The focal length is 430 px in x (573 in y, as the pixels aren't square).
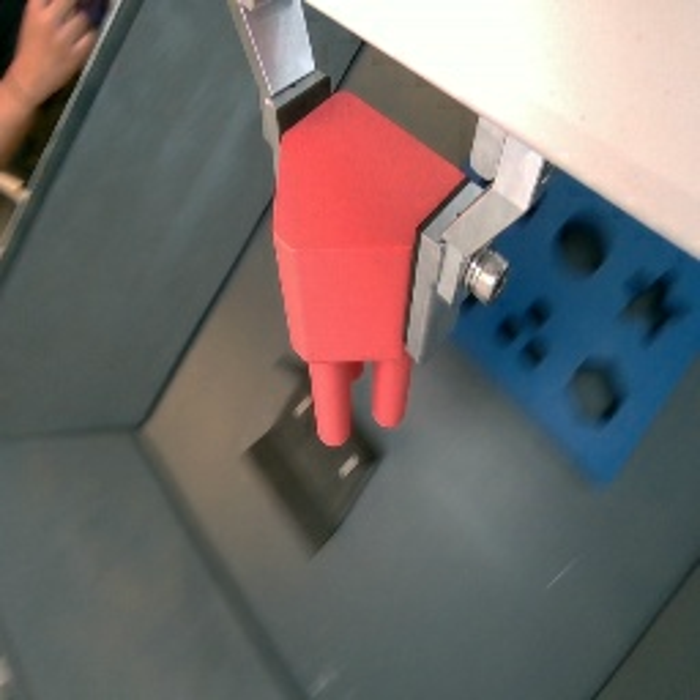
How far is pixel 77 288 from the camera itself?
0.52 m

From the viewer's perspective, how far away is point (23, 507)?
517 mm

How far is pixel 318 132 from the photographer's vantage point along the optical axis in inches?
5.28

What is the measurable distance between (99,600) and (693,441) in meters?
0.62

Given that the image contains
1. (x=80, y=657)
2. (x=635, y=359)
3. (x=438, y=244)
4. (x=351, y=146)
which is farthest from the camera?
(x=80, y=657)

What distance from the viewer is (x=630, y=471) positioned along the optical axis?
15.27 inches

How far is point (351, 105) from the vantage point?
13.9cm

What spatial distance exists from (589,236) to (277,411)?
1.192 ft

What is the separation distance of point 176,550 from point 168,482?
7.4cm

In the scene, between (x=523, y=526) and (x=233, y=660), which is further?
(x=233, y=660)

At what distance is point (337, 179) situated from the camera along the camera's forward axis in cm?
12.3

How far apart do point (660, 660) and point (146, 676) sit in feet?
1.62

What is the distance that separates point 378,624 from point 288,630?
110 millimetres

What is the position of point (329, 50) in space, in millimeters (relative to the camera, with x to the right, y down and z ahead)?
(-15, -272, 514)

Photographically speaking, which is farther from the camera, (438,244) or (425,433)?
(425,433)

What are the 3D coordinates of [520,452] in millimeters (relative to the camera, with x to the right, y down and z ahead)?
(177, 77, 422)

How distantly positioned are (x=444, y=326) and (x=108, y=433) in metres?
0.58

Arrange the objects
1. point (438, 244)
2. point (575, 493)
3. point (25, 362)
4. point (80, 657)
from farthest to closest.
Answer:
point (25, 362) → point (80, 657) → point (575, 493) → point (438, 244)

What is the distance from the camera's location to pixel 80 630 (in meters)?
0.47

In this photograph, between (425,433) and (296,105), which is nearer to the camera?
(296,105)

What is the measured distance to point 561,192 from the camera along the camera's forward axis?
38.3 cm

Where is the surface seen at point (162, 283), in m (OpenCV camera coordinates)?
(-0.228, -0.064, 0.541)

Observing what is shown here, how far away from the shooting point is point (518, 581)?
0.41 meters
